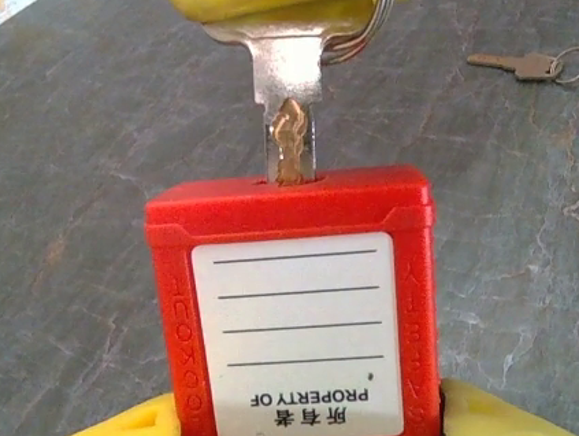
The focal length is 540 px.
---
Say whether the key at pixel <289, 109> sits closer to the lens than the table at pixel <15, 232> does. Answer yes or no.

yes

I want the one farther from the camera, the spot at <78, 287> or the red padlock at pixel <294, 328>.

the spot at <78, 287>

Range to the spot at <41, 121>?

414mm

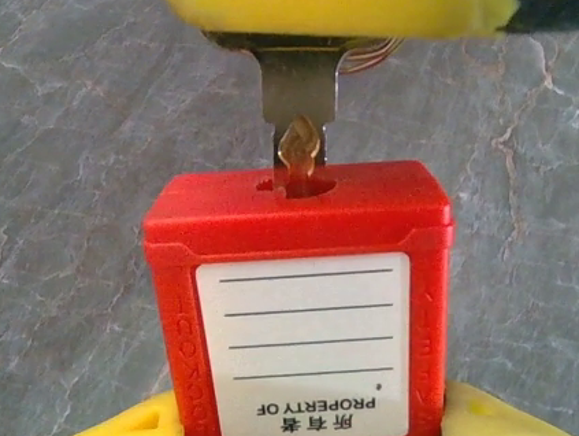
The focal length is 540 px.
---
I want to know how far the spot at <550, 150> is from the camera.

242mm

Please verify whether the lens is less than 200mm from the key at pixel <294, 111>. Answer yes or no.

yes

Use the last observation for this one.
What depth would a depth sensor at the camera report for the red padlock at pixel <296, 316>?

73mm

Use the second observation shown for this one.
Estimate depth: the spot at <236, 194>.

77mm

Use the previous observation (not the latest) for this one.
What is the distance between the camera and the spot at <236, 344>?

76mm

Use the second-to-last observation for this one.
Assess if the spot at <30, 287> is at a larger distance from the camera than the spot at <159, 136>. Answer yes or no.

no

